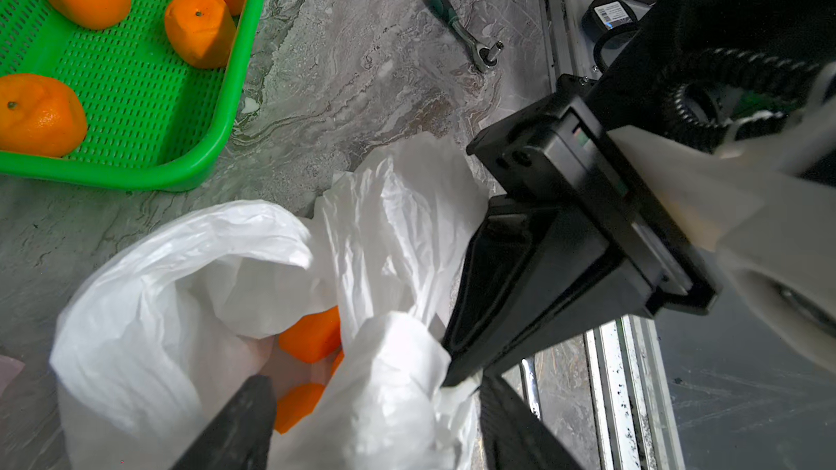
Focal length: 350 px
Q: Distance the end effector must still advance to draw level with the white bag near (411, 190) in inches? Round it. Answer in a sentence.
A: For the fingertips to be even with the white bag, the arm must advance 3 inches.
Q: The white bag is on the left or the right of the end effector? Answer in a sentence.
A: With the gripper as reference, the white bag sits to the right.
